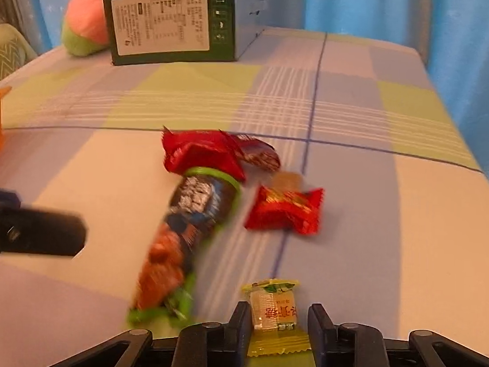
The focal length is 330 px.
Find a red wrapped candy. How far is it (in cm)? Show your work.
Position in the image: (286, 208)
Endpoints: (252, 205), (320, 213)
Size in pixels = √((320 - 252)² + (213 - 205)²) = 68 px
Real size ≈ 4.4 cm
Distance = focal length · real size / size in pixels = 330 · 4.4 / 68 = 21.4 cm
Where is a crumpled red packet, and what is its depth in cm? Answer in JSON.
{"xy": [203, 153], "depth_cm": 22.7}
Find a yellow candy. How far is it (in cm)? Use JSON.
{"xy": [274, 312], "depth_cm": 15.2}
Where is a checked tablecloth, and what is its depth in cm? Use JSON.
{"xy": [369, 111], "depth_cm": 32.2}
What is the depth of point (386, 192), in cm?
24.0
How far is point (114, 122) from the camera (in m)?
0.307
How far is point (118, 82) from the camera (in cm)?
37.7
